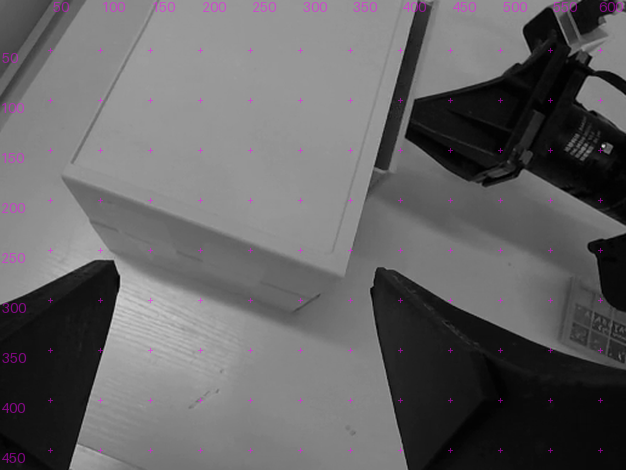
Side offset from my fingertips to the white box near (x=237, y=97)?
Left 10 mm.
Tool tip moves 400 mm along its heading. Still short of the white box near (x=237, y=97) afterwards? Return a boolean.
False
